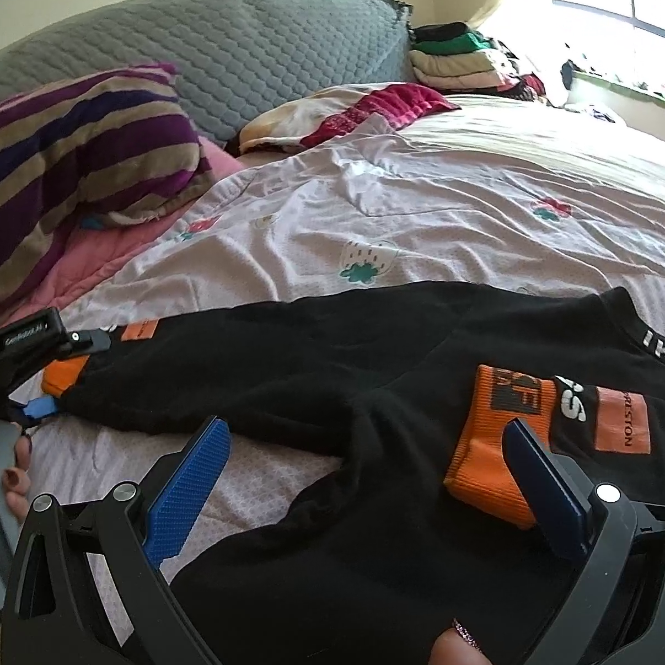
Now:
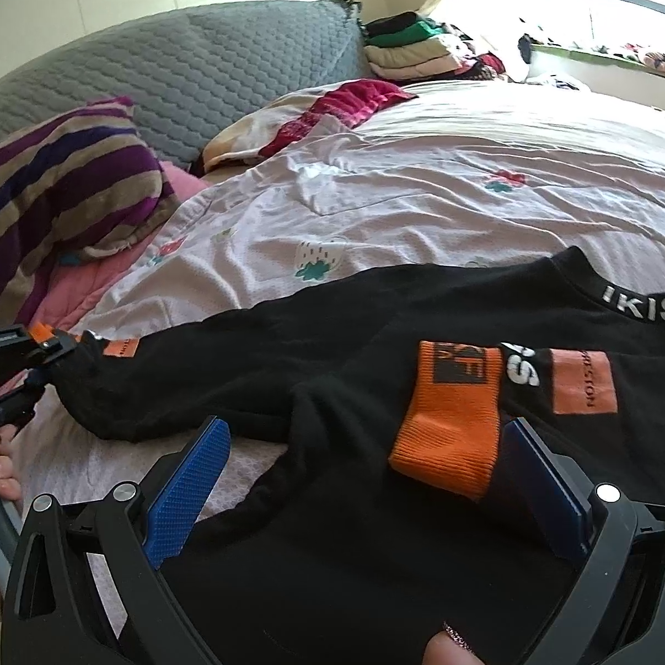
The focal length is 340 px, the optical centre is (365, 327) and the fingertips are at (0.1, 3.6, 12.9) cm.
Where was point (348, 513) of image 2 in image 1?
[401, 535]
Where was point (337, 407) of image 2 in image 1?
[394, 424]
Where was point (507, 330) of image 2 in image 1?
[557, 362]
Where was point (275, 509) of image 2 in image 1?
[325, 526]
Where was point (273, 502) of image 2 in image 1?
[324, 519]
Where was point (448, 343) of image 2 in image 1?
[506, 370]
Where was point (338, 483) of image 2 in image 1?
[393, 504]
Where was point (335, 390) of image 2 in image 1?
[391, 406]
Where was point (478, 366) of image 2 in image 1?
[533, 396]
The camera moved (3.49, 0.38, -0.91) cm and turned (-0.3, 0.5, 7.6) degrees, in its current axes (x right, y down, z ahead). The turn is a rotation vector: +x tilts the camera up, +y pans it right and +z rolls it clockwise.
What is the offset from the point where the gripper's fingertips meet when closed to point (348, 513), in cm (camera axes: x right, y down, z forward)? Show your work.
In image 1: (401, 535)
Lens distortion: too large to triangulate
Depth by eye ≈ 14.0 cm
Right of the camera ≈ -0.8 cm
Down from the camera ≈ 8.6 cm
From the fingertips = (right, down, depth) − fingertips = (-0.8, 8.6, 14.0) − (0.1, 3.6, 12.9) = (-0.9, 5.0, 1.1) cm
If I closed now, would that point be between the fingertips? no
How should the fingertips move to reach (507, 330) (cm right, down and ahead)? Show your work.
In image 1: (557, 362)
Lens distortion: too large to triangulate
Depth by eye ≈ 21.0 cm
Right of the camera ≈ 9.3 cm
Down from the camera ≈ 0.2 cm
From the fingertips = (right, down, depth) − fingertips = (9.3, 0.2, 21.0) − (0.1, 3.6, 12.9) = (9.2, -3.4, 8.1) cm
If I closed now, would that point be between the fingertips? no
